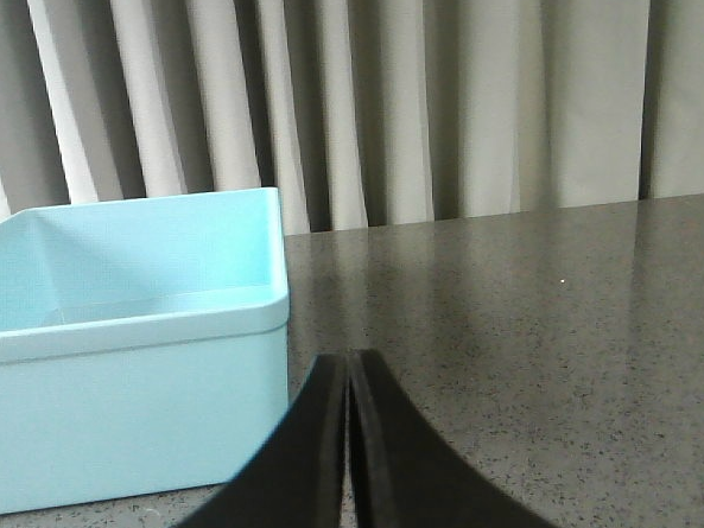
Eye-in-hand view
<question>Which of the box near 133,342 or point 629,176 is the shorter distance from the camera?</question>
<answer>I'd say the box near 133,342.</answer>
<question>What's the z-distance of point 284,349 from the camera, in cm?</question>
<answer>Point 284,349 sits about 29.1 cm away.</answer>
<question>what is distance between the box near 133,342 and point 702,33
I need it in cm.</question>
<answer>I'd say 73.5 cm.</answer>
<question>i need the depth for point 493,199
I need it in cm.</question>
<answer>About 77.5 cm.</answer>
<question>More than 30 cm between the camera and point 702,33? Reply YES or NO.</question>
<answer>YES</answer>
